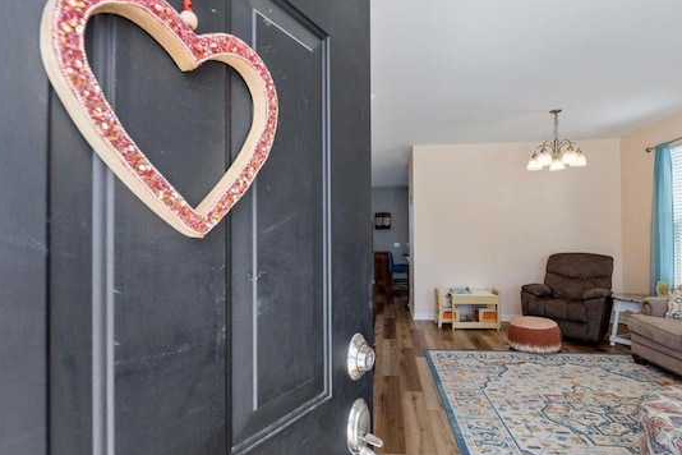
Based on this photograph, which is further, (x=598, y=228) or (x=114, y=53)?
(x=598, y=228)

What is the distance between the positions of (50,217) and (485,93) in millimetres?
3637

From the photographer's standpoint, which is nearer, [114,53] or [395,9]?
[114,53]

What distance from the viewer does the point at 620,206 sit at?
4.79 m

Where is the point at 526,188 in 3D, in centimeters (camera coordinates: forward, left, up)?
(501, -263, 55)

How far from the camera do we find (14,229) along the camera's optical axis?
26 centimetres

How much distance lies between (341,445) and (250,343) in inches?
11.5

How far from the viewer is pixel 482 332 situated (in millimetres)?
4486

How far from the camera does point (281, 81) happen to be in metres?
0.49

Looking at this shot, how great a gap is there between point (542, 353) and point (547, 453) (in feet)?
5.84

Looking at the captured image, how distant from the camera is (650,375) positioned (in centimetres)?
301

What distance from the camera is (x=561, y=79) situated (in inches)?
119

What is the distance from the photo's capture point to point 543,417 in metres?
2.37

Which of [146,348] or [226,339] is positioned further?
[226,339]

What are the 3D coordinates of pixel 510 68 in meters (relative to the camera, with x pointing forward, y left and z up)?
(2.81, -1.34, 1.25)

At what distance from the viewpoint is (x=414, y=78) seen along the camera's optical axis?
3.02 metres

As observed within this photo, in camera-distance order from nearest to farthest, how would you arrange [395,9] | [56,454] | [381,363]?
1. [56,454]
2. [395,9]
3. [381,363]

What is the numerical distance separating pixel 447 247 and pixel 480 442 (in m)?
3.31

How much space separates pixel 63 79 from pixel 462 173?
17.5 ft

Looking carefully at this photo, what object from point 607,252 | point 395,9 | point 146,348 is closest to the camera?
point 146,348

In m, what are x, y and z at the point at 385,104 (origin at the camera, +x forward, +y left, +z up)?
(3.58, -0.44, 1.22)

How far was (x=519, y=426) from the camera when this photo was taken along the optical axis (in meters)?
2.26

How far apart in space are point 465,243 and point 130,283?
5.21 metres
